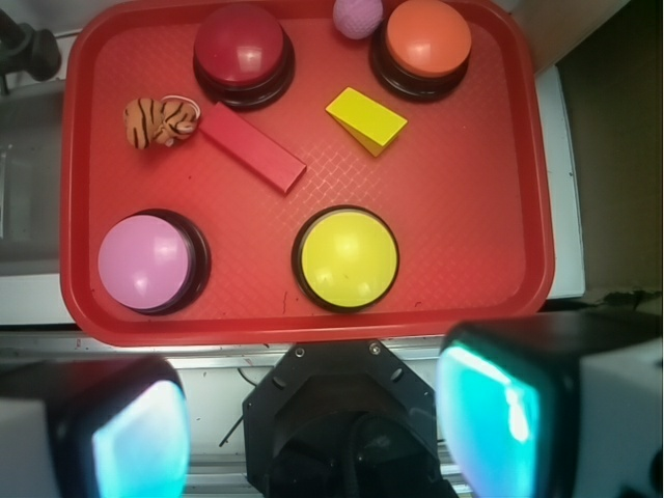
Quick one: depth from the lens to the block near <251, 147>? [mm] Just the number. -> 272
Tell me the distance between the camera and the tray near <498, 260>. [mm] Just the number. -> 292
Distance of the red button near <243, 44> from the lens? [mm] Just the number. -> 257
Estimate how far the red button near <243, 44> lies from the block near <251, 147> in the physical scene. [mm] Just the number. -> 79
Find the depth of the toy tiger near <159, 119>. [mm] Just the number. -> 256
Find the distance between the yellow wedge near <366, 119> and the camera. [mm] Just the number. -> 277
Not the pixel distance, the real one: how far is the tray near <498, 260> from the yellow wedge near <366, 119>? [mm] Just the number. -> 165
